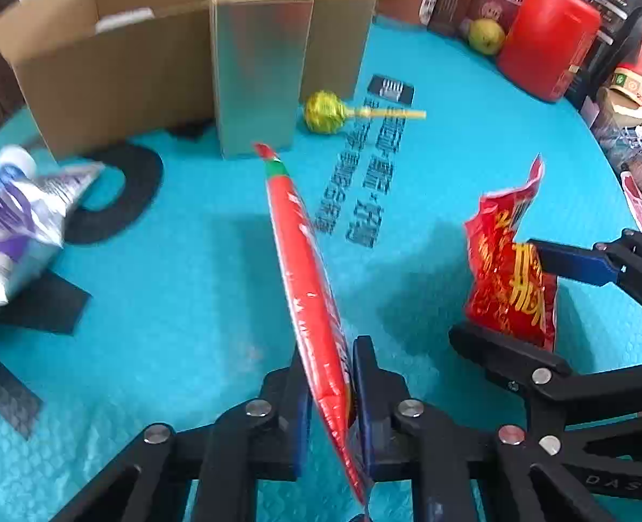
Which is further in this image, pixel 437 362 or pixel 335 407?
pixel 437 362

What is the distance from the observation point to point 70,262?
0.140 meters

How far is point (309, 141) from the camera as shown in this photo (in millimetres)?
202

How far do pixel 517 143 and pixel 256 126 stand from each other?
0.226 metres

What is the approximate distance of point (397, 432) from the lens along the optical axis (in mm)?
71

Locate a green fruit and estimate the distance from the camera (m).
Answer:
(486, 35), 0.318 m

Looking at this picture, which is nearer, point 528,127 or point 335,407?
point 335,407

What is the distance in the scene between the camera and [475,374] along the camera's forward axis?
14.0 centimetres

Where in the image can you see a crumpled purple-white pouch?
[4, 239]

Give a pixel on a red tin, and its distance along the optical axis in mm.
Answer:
(548,40), 246 mm

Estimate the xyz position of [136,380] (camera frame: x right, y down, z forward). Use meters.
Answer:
(-0.080, 0.051, 0.120)

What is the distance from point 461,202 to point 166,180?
0.595 ft

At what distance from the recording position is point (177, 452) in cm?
6.3

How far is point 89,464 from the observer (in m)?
0.095

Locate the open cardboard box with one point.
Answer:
(117, 50)

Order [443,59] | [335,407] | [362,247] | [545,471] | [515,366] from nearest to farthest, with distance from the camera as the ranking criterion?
[545,471] < [335,407] < [515,366] < [362,247] < [443,59]

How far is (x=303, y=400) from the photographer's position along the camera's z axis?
0.268ft

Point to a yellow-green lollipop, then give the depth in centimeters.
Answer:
(327, 112), 19.0 centimeters

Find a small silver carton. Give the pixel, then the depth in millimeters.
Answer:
[260, 66], 138 millimeters

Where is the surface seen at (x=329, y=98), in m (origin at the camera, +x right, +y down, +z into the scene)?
(0.005, -0.103, 0.192)

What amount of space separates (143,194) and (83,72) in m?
0.086

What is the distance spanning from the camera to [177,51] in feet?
0.476

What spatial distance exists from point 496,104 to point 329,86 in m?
0.190
